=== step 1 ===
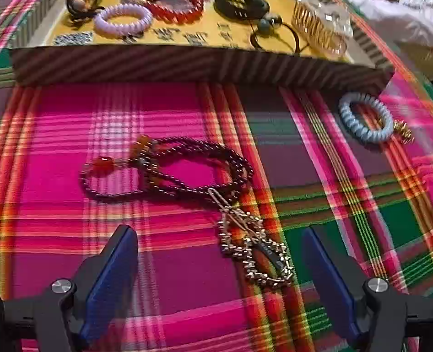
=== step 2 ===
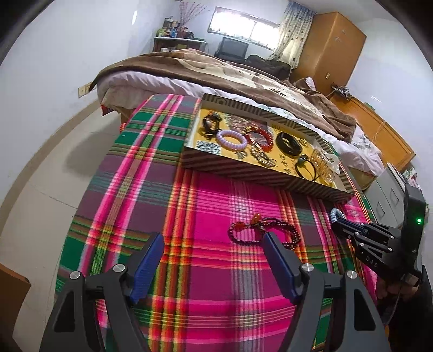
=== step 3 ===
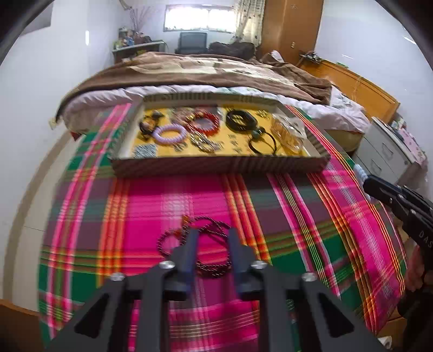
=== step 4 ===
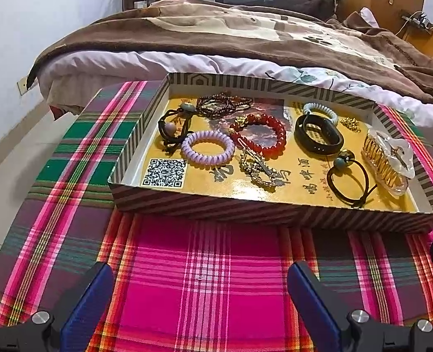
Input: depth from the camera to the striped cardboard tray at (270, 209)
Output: 18.3 cm
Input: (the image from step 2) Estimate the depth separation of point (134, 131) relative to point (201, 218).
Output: 6.9 cm
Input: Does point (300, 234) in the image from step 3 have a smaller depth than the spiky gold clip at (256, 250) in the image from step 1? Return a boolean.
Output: False
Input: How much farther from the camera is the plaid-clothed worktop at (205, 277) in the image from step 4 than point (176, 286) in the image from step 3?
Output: 10.4 cm
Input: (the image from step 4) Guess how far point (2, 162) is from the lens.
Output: 98.7 cm
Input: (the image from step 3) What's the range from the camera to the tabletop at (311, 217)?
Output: 18.7 cm
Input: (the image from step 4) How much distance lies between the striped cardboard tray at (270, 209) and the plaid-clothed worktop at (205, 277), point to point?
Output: 6.9 cm
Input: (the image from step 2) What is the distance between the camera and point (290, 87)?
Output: 156.9 cm
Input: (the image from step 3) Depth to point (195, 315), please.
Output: 11.0 cm
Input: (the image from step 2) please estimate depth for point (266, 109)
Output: 63.6 cm
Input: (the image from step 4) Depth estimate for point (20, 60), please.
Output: 101.1 cm
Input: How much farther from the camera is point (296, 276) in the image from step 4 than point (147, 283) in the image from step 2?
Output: 2.2 cm
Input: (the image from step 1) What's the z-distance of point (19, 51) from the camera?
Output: 14.0 cm
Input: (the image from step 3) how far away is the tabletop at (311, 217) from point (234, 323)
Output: 15.6 cm
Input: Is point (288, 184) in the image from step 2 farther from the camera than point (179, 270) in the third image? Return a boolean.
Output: True
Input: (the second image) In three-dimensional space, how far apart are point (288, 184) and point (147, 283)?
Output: 21.7 cm
